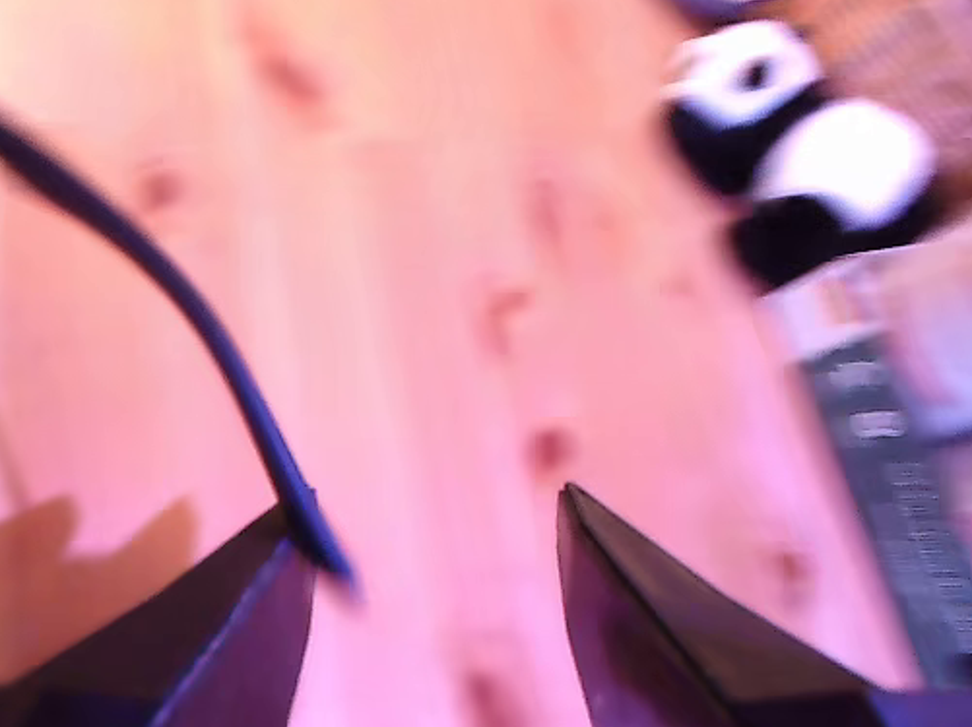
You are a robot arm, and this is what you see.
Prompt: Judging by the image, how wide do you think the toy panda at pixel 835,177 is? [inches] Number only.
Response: 3.9

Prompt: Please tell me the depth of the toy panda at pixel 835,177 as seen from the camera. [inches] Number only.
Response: 18.9

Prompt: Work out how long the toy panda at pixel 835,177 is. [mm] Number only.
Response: 145

